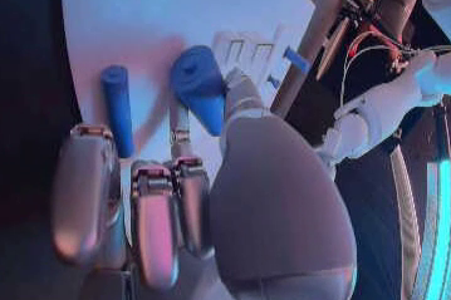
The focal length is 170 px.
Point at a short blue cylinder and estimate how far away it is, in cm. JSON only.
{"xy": [114, 78], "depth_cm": 7.4}
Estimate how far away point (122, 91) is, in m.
0.077
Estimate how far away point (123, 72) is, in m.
0.078
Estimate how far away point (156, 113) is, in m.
0.128
